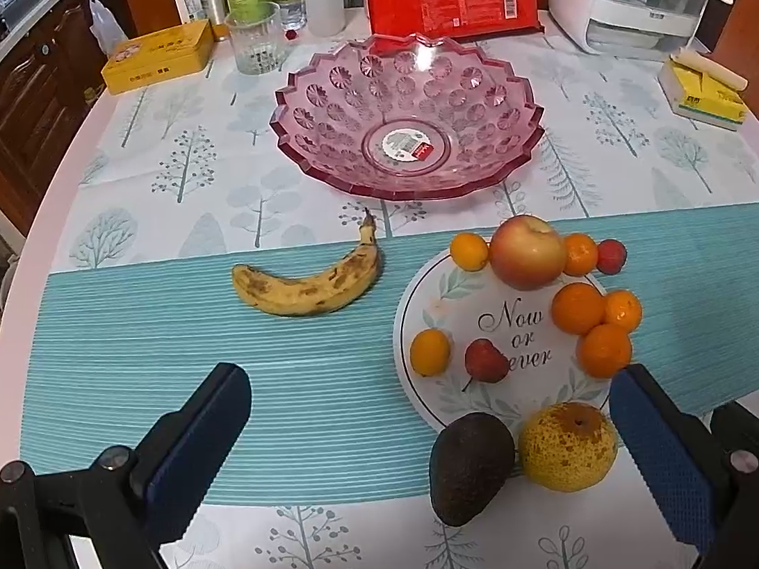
If the camera were centred on the yellow pear and should pan to centre the spotted banana, which pan direction would be an error, left or right? right
If the picture stays fixed, which way must the frame move to put the yellow tin at (x=158, y=56) in the centre, left or right? left
Moving the yellow pear the greatest distance sideways to touch a side border, which border, left or right, would it touch? left
Suppose the dark avocado is moved to where the spotted banana now sits. Which way does it go in the image, right or left? left
To centre the apple by trimming the frame, which side should I trim, left or right? left
